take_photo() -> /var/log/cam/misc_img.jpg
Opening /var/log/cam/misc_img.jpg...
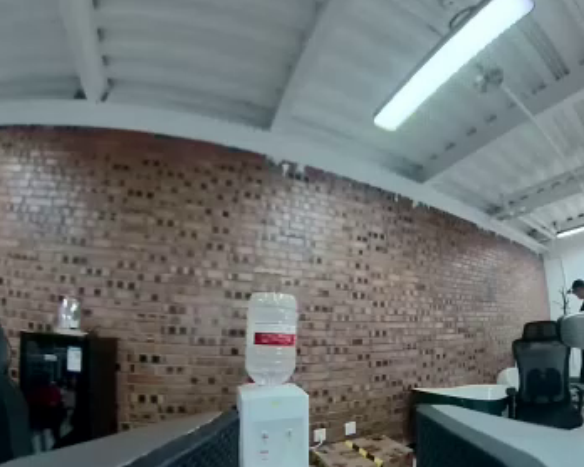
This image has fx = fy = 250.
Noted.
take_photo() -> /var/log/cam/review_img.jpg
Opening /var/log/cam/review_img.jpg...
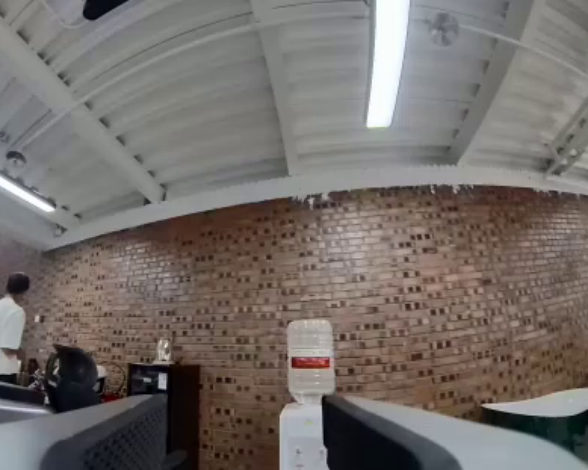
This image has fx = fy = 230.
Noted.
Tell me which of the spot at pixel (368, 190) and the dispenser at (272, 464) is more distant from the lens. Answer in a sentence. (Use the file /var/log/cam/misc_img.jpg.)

When the spot at pixel (368, 190) and the dispenser at (272, 464) are compared by camera distance, the farther is the spot at pixel (368, 190).

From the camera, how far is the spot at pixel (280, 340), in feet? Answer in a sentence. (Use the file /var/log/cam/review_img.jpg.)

From where the picture was taken, the spot at pixel (280, 340) is about 5.1 feet away.

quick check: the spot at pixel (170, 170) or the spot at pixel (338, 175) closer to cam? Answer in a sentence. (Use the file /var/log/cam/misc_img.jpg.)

Weighing the spot at pixel (170, 170) against the spot at pixel (338, 175) for camera distance, the nearer is the spot at pixel (170, 170).

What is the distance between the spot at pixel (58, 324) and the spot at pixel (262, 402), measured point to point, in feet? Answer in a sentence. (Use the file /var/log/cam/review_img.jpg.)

The distance of the spot at pixel (58, 324) from the spot at pixel (262, 402) is about 8.4 feet.

